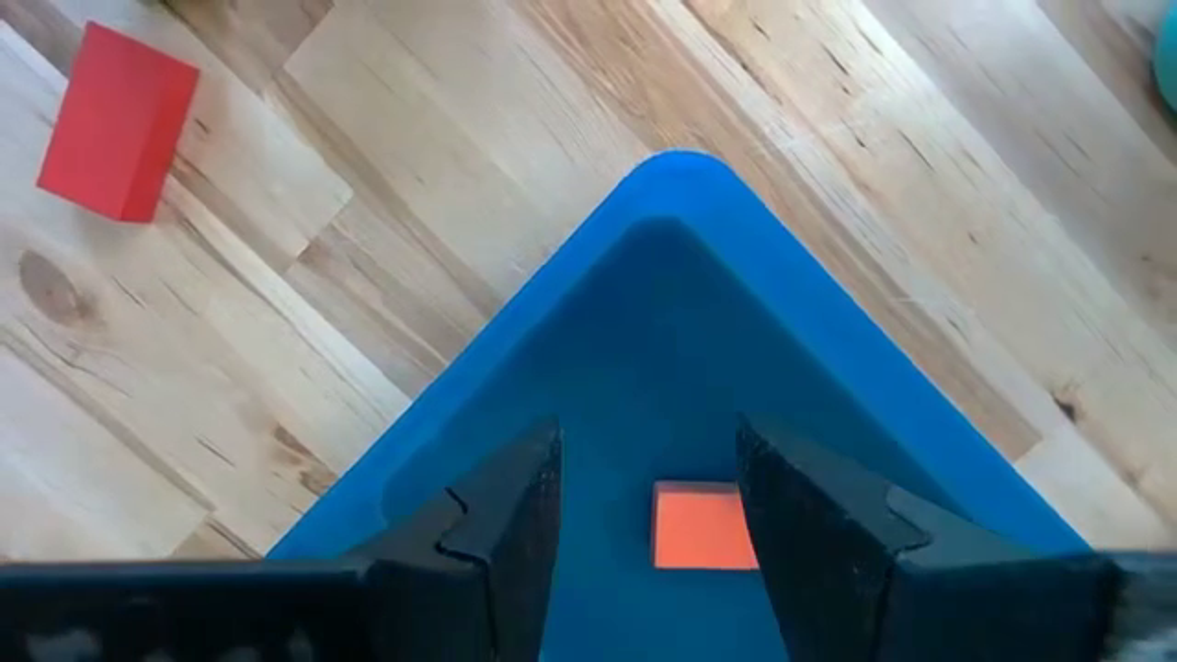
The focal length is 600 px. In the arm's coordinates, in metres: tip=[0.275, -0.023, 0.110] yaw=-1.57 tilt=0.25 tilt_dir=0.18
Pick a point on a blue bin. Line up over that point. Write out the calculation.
Blue bin: pixel (681, 331)
Going straight down, the gripper lands at: (643, 343)
Error right in the picture: about 0.015 m
Error up in the picture: about 0.005 m
Picture right, in the arm's axes = (cos(yaw), sin(yaw)) = (cos(-1.57), sin(-1.57)) = (0.001, -1.000)
Picture up, in the arm's axes = (-sin(yaw), cos(yaw)) = (1.000, 0.001)
Move = error right * picture right + error up * picture up = 0.015 * (0.001, -1.000) + 0.005 * (1.000, 0.001) = (0.005, -0.015) m
New position = tip + move = (0.275, -0.023) + (0.005, -0.015) = (0.280, -0.038) m
Distance to move = sqrt(0.005^2 + (-0.015)^2) = 0.016 m
Lined up before the move (within 0.02 m)? 0.016 < 0.02, so yes
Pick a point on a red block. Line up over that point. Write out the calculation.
Red block: pixel (120, 122)
Going straight down, the gripper lands at: (643, 343)
Error right in the picture: about -0.182 m
Error up in the picture: about 0.080 m
Picture right, in the arm's axes = (cos(yaw), sin(yaw)) = (cos(-1.57), sin(-1.57)) = (0.001, -1.000)
Picture up, in the arm's axes = (-sin(yaw), cos(yaw)) = (1.000, 0.001)
Move = error right * picture right + error up * picture up = -0.182 * (0.001, -1.000) + 0.080 * (1.000, 0.001) = (0.080, 0.182) m
New position = tip + move = (0.275, -0.023) + (0.080, 0.182) = (0.355, 0.159) m
Distance to move = sqrt(0.080^2 + 0.182^2) = 0.199 m
Lined up before the move (within 0.02 m)? 0.199 >= 0.02, so no
